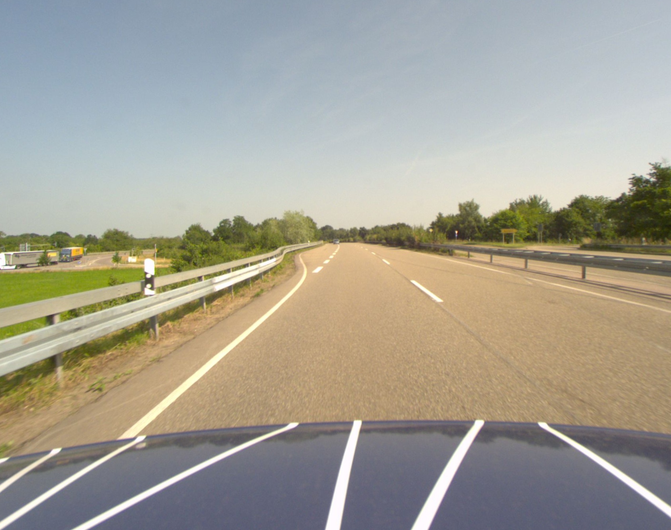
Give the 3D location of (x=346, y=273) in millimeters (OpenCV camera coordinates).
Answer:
(546, 381, 16213)

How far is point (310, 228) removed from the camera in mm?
67945

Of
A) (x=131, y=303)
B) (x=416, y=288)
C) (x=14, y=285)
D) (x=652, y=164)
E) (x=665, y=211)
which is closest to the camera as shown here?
(x=131, y=303)

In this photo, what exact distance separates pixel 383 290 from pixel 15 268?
102602mm

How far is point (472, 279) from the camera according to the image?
496 inches

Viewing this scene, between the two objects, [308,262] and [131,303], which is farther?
[308,262]

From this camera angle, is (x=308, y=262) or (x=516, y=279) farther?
(x=308, y=262)

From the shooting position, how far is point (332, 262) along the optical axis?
933 inches

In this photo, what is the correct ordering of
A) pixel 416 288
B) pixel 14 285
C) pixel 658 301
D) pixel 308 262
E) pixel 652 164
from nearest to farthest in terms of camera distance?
1. pixel 658 301
2. pixel 416 288
3. pixel 308 262
4. pixel 652 164
5. pixel 14 285

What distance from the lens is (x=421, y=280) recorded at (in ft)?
42.5

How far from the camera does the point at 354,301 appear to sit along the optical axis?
9432 millimetres

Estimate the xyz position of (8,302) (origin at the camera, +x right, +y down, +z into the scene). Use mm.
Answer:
(-36753, 4160, 43707)

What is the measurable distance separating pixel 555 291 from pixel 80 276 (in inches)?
3430

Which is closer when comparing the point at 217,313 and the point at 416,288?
the point at 217,313

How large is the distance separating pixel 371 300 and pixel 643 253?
95.1ft

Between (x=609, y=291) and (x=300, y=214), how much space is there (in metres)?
60.3

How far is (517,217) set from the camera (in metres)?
56.0

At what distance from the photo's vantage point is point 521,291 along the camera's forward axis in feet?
32.0

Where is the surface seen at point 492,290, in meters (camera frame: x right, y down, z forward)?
(4.47, 0.73, 9.99)

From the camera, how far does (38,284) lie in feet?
199

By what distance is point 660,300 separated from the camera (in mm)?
8536

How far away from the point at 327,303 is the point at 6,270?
99109 millimetres

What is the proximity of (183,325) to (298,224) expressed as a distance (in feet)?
189
